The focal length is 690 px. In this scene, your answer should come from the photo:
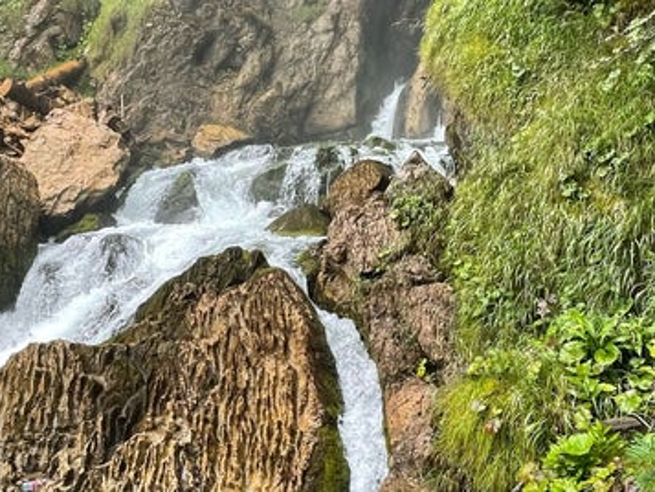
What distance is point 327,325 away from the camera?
7.32 m

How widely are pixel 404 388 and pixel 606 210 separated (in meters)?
2.18

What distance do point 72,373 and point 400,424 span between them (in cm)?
312

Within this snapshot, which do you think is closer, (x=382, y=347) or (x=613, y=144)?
(x=613, y=144)

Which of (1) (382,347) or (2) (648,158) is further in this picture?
(1) (382,347)

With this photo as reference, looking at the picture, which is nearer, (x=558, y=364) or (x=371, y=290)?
(x=558, y=364)

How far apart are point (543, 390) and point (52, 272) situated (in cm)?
942

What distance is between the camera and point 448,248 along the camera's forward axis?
644 cm

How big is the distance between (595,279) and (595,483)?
5.02 feet

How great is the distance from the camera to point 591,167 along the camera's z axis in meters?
4.84

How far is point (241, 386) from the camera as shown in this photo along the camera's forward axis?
6.15 metres

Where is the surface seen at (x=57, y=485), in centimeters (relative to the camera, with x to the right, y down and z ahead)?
(-228, 203, 564)

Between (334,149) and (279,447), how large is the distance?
997cm

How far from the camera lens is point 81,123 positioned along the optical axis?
15.2m

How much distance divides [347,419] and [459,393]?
1698mm

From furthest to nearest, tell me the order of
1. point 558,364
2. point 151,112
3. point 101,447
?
1. point 151,112
2. point 101,447
3. point 558,364

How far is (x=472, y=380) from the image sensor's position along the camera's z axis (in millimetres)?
4614

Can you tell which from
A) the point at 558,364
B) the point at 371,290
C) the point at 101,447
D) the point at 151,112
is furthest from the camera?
the point at 151,112

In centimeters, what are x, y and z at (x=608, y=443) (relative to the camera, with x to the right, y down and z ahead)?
(131, 93, 344)

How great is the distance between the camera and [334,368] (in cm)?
660

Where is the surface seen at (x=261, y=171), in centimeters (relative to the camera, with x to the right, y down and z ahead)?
(-147, -163, 1508)

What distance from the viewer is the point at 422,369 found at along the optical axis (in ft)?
18.4

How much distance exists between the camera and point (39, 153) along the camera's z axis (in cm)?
1400
